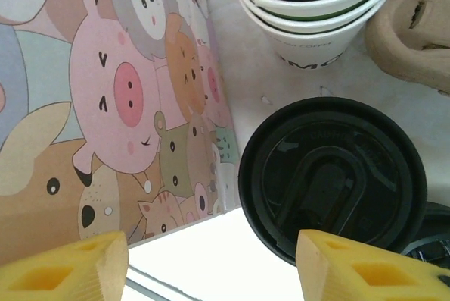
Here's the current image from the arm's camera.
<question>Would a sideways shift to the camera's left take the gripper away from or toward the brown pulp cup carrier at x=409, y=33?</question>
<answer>away from</answer>
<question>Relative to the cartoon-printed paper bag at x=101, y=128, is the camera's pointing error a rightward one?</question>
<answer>yes</answer>
